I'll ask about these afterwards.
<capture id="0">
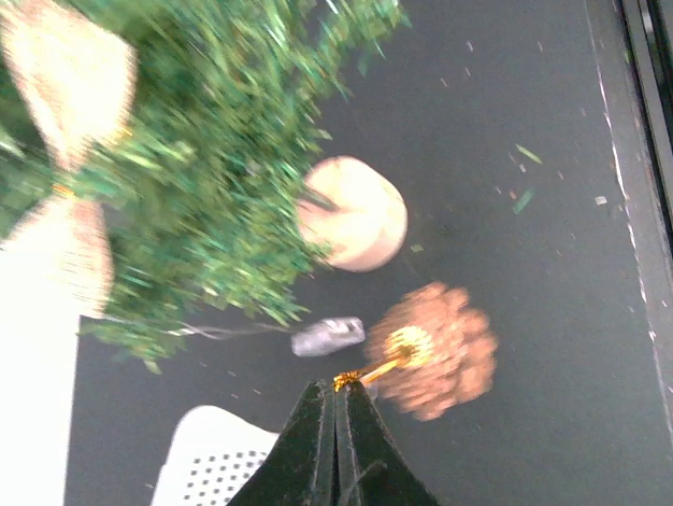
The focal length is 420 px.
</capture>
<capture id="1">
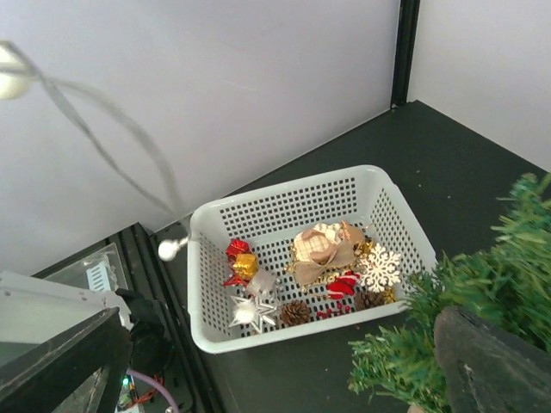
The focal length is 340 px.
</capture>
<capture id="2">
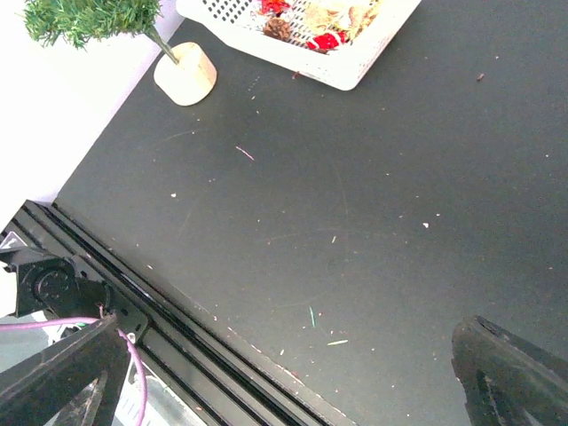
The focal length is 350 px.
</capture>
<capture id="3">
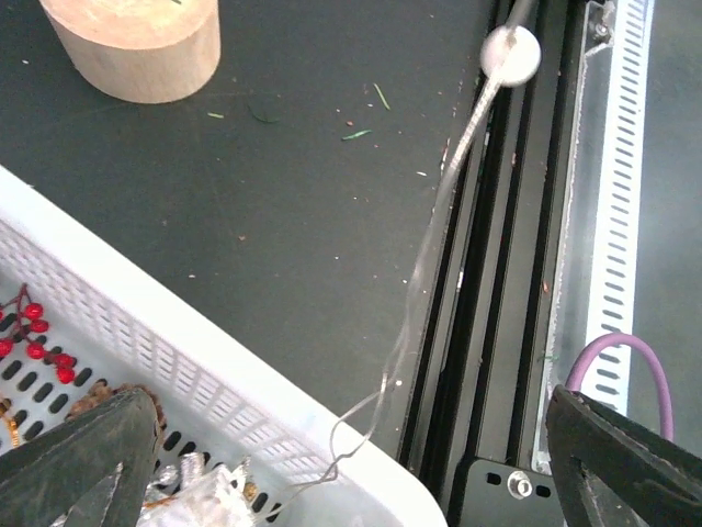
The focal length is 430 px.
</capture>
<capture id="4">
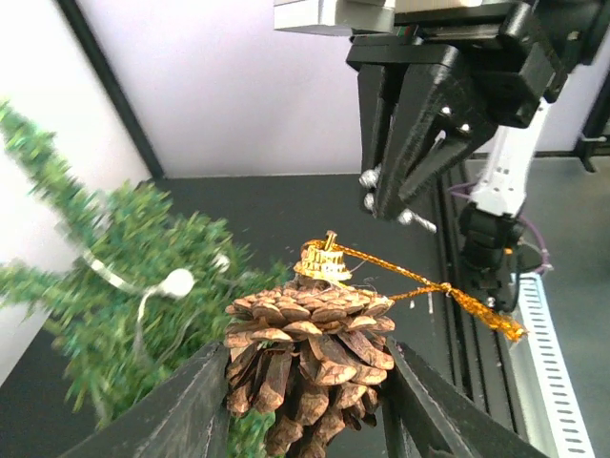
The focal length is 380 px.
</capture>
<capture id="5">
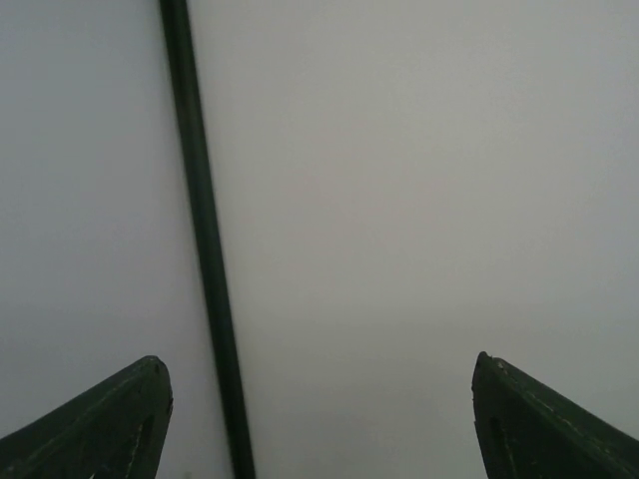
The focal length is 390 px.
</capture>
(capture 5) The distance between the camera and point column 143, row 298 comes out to seventeen inches.
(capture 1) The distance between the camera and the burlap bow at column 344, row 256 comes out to twenty-three inches.
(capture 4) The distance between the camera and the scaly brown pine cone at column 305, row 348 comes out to three inches.
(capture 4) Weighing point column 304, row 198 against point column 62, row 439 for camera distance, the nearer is point column 62, row 439.
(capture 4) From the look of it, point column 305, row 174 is thirty-eight inches from the camera.
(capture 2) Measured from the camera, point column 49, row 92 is twenty-four inches away.
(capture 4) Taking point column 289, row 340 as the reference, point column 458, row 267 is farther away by twenty-two inches.
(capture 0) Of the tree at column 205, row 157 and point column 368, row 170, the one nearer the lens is the tree at column 205, row 157.
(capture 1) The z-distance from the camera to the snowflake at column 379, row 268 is twenty-two inches.
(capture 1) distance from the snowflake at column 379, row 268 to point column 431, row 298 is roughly twelve inches
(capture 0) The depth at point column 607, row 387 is eleven inches.
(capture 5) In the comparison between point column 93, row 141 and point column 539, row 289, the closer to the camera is point column 93, row 141.
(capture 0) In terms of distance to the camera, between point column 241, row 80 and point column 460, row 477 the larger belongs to point column 460, row 477.
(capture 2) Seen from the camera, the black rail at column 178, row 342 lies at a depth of eighteen inches.
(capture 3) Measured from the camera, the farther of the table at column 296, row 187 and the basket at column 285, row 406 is the table.
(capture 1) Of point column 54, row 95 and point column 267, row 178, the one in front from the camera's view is point column 54, row 95.
